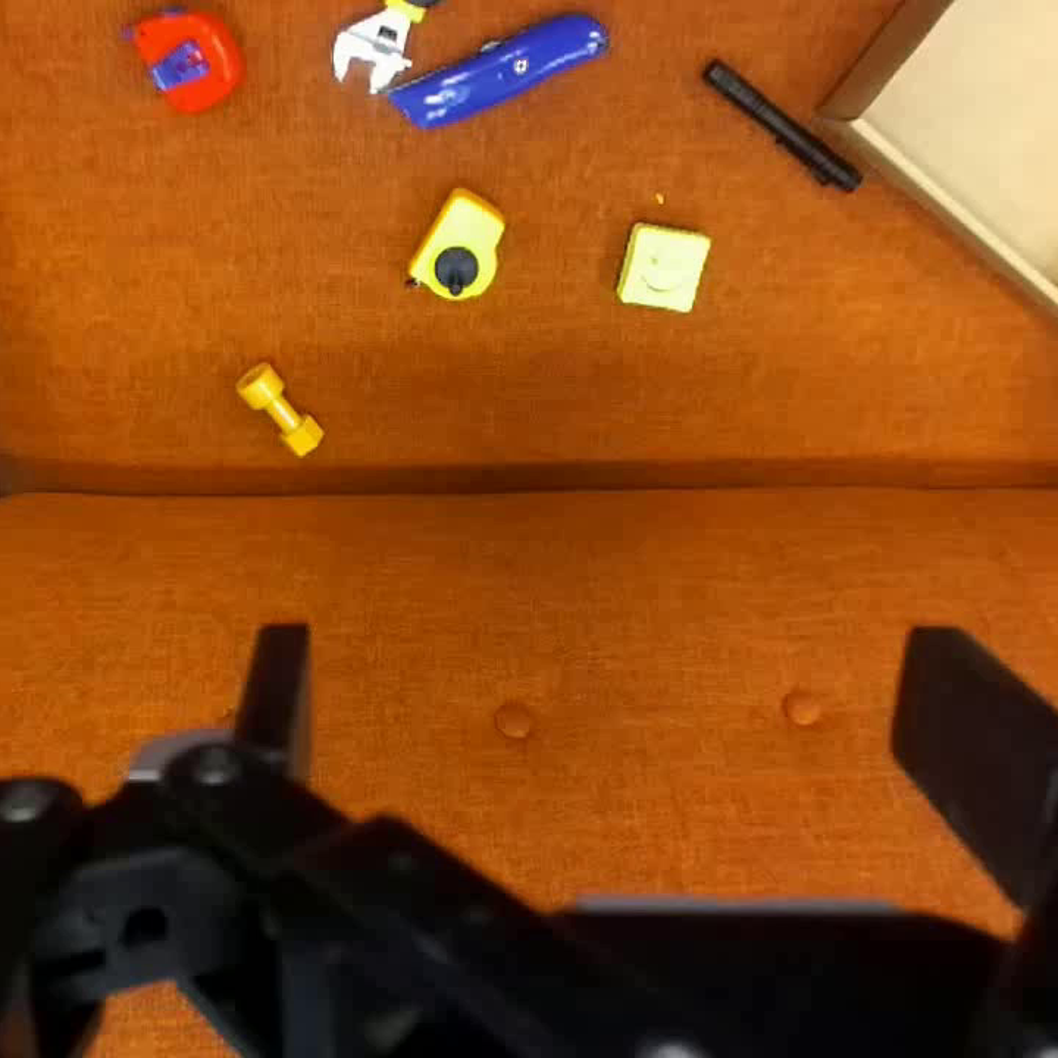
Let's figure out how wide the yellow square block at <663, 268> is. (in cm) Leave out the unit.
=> 5.3
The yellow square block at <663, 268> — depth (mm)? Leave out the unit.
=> 729
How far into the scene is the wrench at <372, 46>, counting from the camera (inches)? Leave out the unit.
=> 26.5
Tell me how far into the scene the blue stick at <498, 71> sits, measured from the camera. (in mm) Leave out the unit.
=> 670
